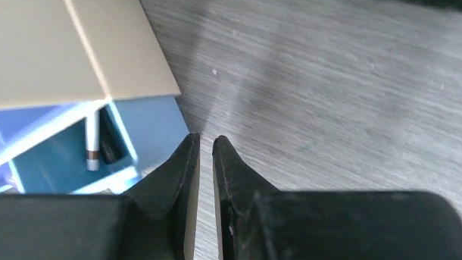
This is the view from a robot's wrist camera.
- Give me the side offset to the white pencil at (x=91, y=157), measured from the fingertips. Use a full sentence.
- Compared with the fingertips, the white pencil at (x=91, y=157) sits off to the side by 7.2 cm left.
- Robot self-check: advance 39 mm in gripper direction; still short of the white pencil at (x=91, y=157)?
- no
